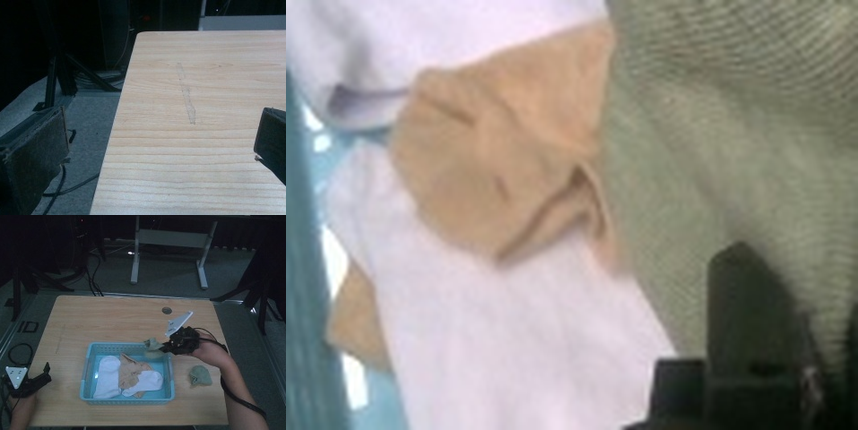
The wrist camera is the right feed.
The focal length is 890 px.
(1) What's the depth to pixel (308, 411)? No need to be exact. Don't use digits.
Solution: Eleven inches.
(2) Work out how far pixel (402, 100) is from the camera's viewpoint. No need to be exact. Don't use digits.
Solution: Twelve inches.
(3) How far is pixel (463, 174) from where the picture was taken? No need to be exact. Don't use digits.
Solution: Eleven inches.
